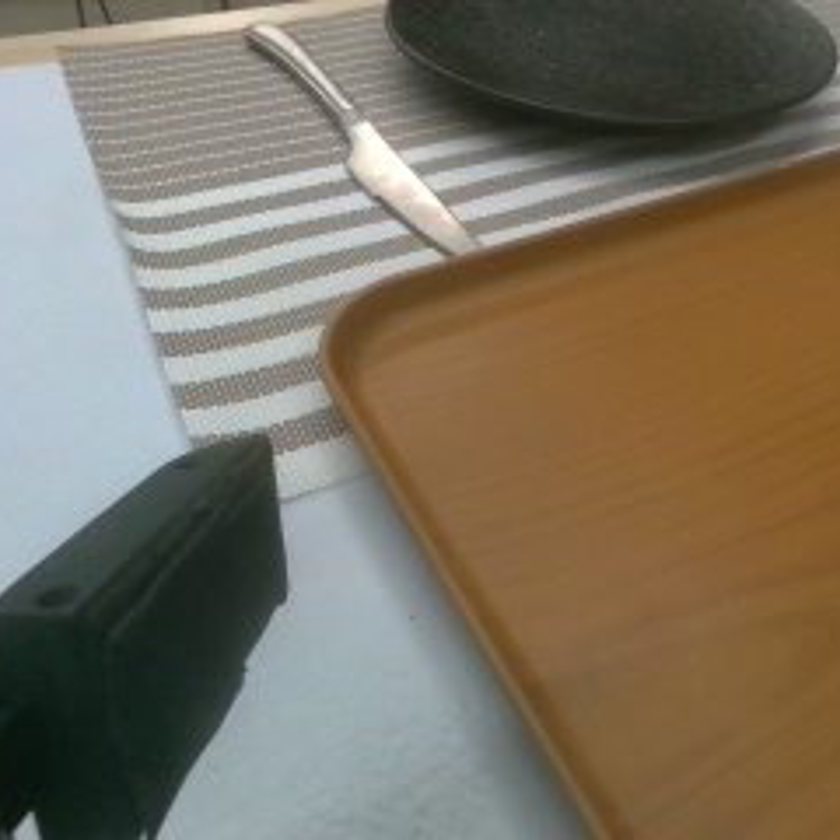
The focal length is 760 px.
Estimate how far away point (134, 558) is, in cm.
6.7
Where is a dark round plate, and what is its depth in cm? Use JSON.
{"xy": [624, 61], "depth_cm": 34.8}
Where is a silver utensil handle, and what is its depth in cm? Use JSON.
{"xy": [271, 40], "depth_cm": 36.2}
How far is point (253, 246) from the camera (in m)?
0.252
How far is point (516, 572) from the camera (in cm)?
17.2
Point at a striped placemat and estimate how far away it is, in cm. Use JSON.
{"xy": [260, 236], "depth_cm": 25.7}
